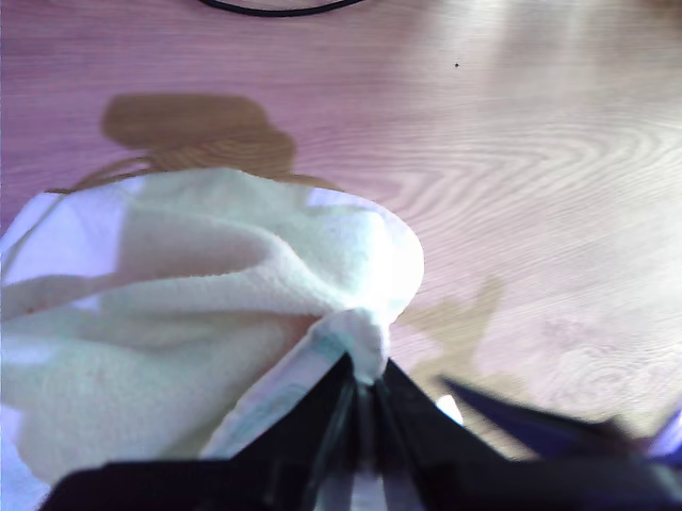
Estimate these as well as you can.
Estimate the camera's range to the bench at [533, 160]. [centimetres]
approx. 39.8cm
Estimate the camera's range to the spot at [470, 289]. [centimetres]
approx. 36.5cm
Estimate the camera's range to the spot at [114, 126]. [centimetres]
approx. 29.5cm
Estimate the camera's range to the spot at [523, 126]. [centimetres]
approx. 39.8cm
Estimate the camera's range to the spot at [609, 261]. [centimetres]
approx. 41.2cm
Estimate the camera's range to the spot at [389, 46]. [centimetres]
approx. 36.4cm
